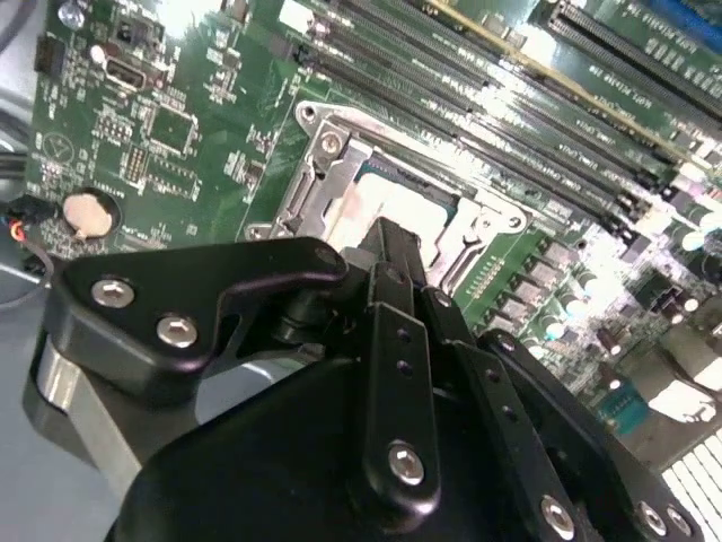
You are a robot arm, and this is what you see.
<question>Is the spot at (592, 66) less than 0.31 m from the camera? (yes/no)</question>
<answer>Yes.</answer>
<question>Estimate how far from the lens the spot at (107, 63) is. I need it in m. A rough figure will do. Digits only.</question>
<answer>0.15</answer>
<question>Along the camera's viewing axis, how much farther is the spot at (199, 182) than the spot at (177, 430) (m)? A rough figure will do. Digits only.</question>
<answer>0.12</answer>
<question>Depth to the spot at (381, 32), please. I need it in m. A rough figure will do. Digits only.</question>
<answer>0.15</answer>
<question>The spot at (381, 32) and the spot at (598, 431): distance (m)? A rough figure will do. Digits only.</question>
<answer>0.14</answer>
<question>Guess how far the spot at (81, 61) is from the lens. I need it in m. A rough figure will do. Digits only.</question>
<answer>0.16</answer>
